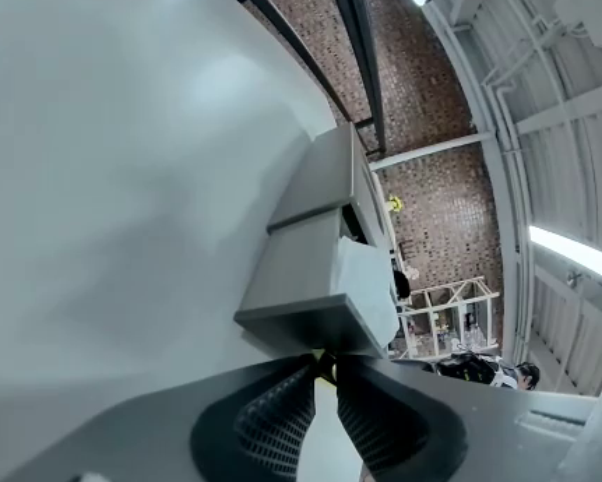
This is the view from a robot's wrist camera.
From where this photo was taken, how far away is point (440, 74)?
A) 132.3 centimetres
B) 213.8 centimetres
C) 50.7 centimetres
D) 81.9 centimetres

B) 213.8 centimetres

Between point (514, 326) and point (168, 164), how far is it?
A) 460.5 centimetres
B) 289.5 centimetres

A) 460.5 centimetres

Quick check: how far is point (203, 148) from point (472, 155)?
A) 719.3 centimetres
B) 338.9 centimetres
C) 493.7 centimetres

B) 338.9 centimetres

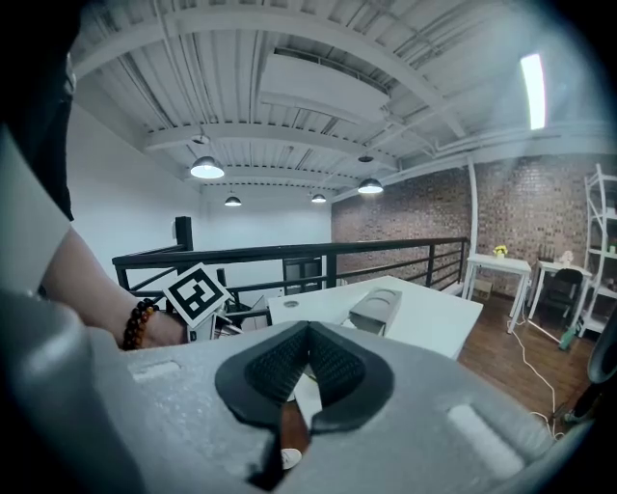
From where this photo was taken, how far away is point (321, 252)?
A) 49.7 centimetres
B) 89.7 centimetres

B) 89.7 centimetres

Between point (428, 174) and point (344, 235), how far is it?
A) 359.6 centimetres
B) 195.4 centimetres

A) 359.6 centimetres

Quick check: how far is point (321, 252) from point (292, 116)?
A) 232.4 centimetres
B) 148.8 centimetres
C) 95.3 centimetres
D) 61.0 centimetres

A) 232.4 centimetres

